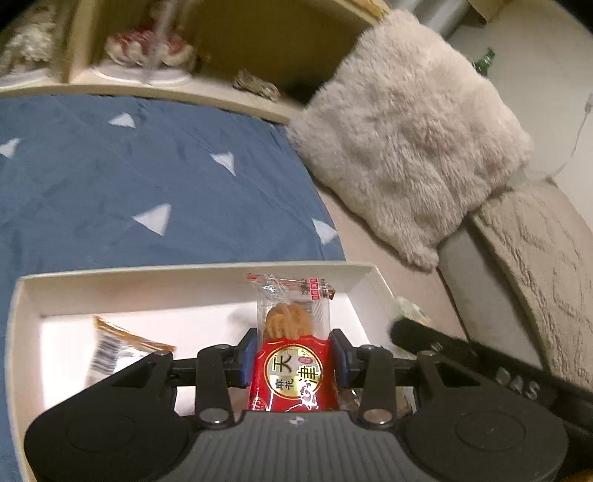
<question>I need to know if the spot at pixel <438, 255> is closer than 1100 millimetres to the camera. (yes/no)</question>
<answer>yes</answer>
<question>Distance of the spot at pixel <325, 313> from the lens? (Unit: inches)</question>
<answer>Looks like 5.7 inches.</answer>
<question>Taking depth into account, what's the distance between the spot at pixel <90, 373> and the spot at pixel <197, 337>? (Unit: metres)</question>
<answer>0.093 metres or so.</answer>
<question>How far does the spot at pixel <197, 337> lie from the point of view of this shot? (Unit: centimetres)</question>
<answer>The camera is 20.5 centimetres from the spot at pixel <197, 337>.</answer>
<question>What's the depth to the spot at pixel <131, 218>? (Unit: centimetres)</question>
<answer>It's 22.3 centimetres away.</answer>
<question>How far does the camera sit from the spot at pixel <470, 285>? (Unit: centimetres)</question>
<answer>Roughly 44.9 centimetres from the viewpoint.</answer>
